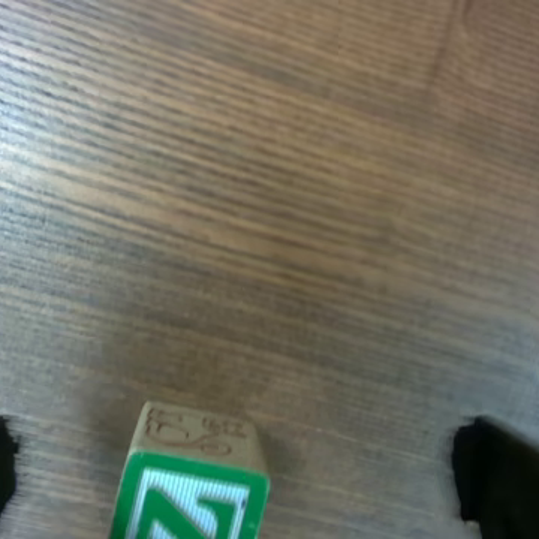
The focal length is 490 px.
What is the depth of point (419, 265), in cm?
13.1
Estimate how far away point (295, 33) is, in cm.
12.5
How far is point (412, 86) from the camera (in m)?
0.129
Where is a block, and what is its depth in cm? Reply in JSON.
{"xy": [193, 487], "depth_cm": 9.7}
